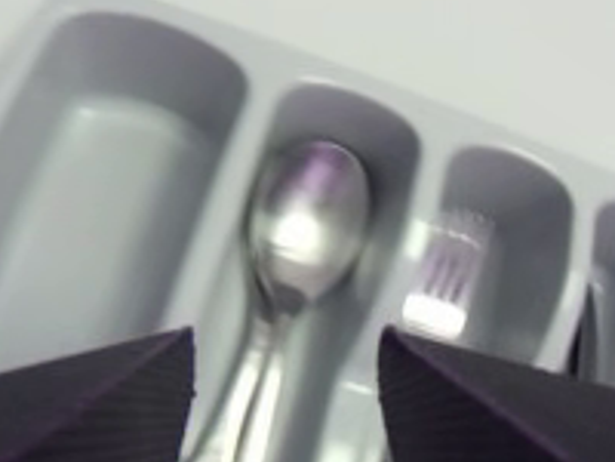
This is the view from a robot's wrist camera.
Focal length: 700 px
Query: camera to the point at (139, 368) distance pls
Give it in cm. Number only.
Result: 10.2
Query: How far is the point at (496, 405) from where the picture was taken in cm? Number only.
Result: 8.3
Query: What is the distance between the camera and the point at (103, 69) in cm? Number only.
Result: 26.1
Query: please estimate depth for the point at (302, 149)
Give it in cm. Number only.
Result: 26.3
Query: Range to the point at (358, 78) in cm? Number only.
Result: 24.9
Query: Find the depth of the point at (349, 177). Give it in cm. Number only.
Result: 26.6
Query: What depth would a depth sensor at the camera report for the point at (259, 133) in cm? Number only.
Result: 23.1
